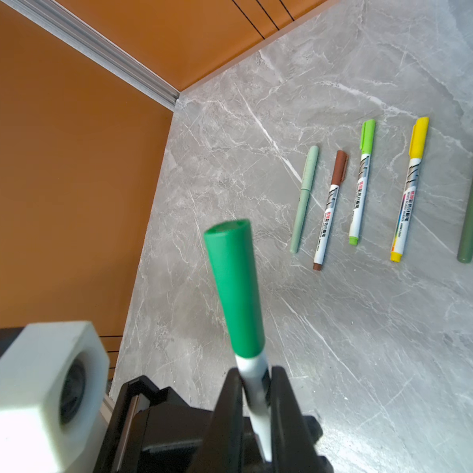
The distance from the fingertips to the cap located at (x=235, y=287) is 44 mm.
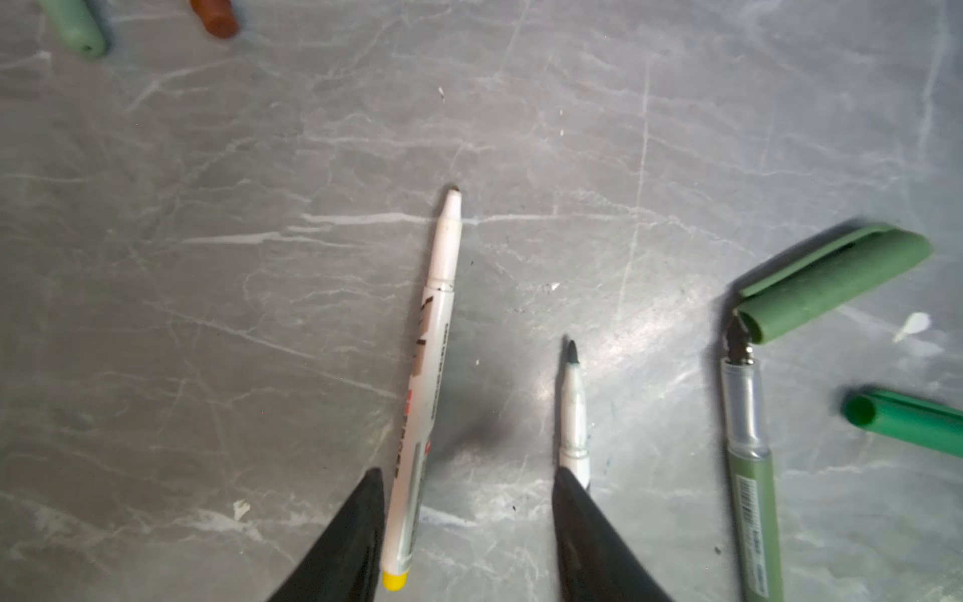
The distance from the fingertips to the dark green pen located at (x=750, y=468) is 95 mm.
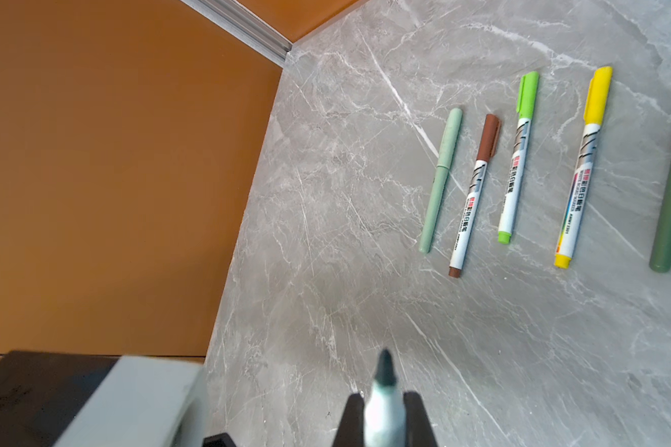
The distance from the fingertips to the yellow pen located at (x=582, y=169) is 221 mm.
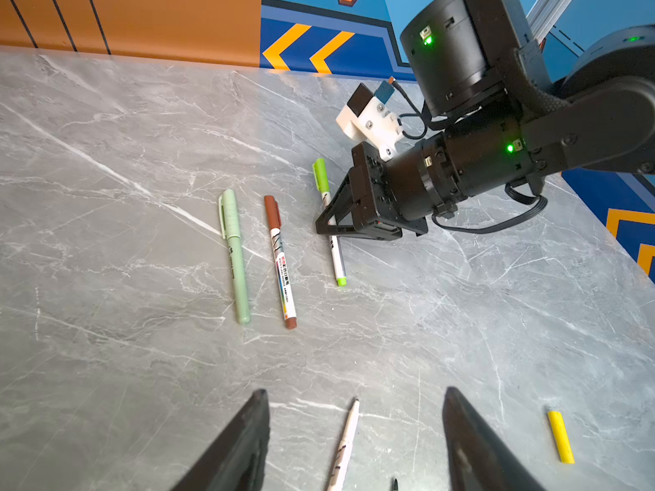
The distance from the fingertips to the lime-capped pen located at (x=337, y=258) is 213 mm.
